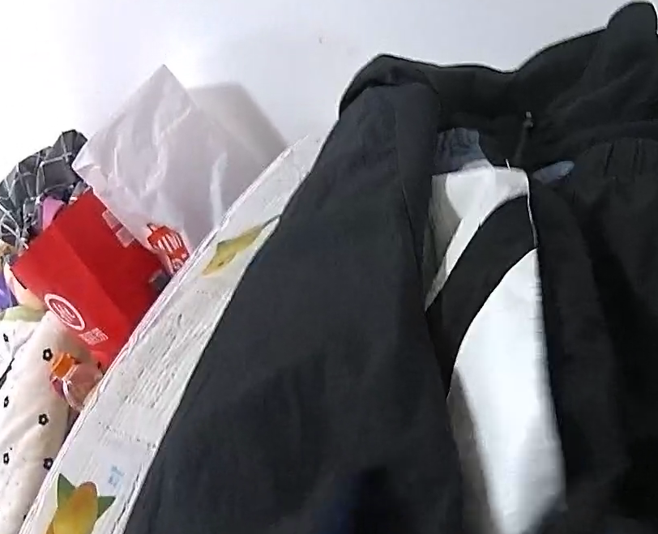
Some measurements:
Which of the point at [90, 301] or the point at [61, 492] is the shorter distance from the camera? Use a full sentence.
Weighing the point at [90, 301] against the point at [61, 492] for camera distance, the nearer is the point at [61, 492].
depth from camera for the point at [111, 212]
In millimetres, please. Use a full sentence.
The distance from the camera to the point at [111, 212] is 697 mm.
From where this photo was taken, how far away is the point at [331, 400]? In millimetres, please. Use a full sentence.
Measured from the camera, the point at [331, 400] is 123 mm away.
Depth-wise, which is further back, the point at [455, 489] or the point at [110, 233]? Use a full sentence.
When the point at [455, 489] and the point at [110, 233] are compared by camera distance, the farther is the point at [110, 233].
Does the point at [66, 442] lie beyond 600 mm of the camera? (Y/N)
N
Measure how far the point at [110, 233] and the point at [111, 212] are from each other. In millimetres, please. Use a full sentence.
distance from the point at [110, 233] to the point at [111, 212] is roughly 31 mm
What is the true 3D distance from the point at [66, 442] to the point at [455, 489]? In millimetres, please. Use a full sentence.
The point at [66, 442] and the point at [455, 489] sit about 368 mm from each other.
